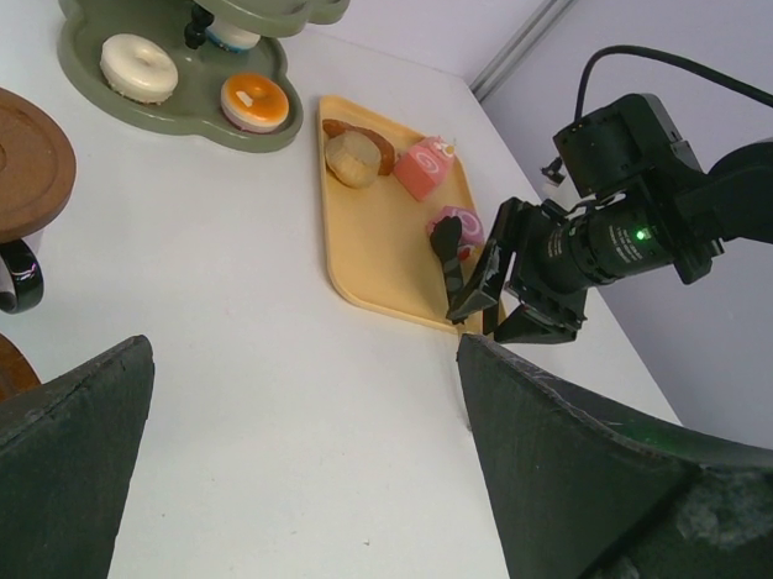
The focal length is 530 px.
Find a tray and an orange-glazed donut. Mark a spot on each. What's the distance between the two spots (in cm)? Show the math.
Tray: at (146, 11), depth ≈ 55.9 cm
Orange-glazed donut: at (256, 106), depth ≈ 52.7 cm
Offset in the image plane ≈ 16.5 cm
Depth offset = 55.9 − 52.7 = 3.2 cm
Total distance = √(offset in the image plane² + depth offset²) = √(16.5² + 3.2²) = 16.8 cm
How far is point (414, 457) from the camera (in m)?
0.427
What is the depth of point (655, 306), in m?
0.731
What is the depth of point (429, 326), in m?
0.523
